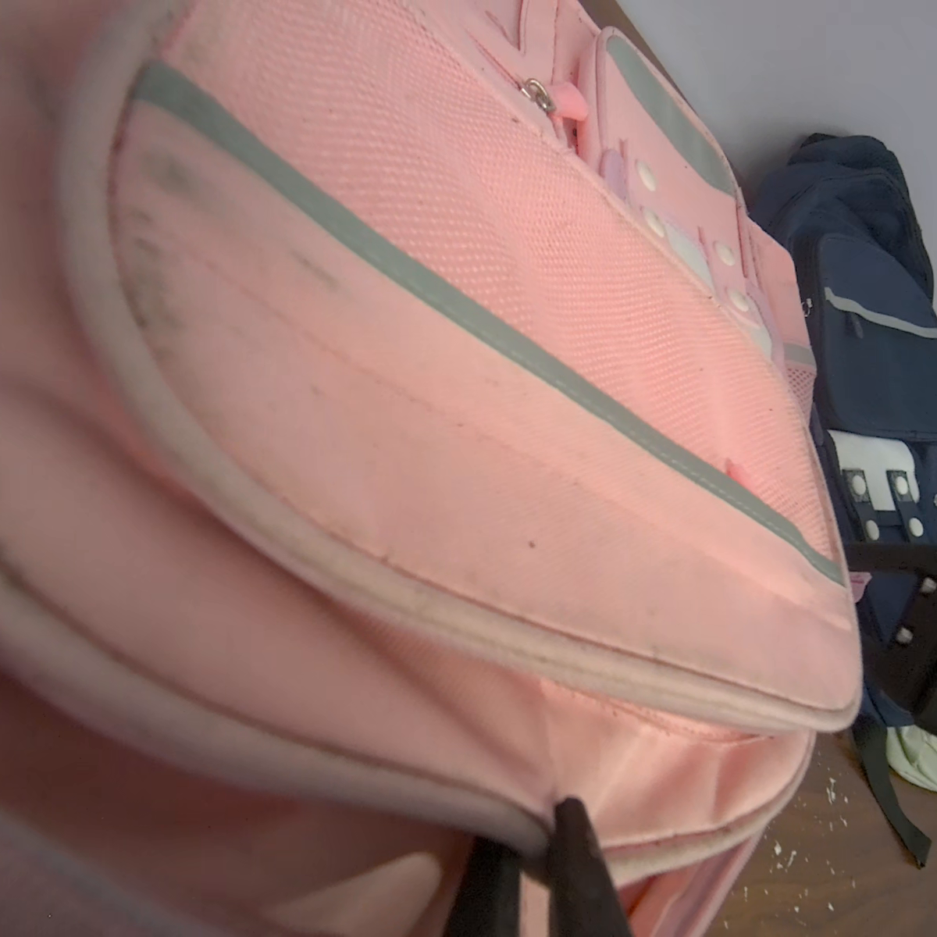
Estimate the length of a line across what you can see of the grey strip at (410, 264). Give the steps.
Physical size ≈ 22.6 cm
Opposite edges: (142, 75), (838, 565)
Size in pixels = √((838 - 142)² + (565 - 75)²) = 851 px
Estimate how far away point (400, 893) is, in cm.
8.4
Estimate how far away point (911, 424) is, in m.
0.429
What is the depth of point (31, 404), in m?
0.061
